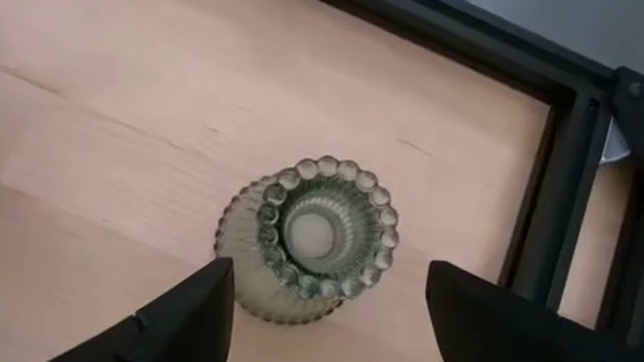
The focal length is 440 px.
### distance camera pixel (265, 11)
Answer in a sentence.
The camera is 22.9 cm from pixel (265, 11).

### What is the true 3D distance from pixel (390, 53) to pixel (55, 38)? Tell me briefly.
approx 16.6 cm

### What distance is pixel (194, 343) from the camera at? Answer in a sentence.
It's roughly 7.3 cm from the lens.

